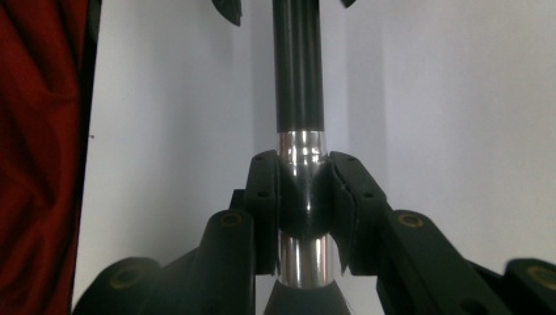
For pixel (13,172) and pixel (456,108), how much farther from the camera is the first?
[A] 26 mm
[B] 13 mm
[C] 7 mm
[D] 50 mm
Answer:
D
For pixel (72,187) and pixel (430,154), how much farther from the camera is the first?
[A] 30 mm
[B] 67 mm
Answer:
B
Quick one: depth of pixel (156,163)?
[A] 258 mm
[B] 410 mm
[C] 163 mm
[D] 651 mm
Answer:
C
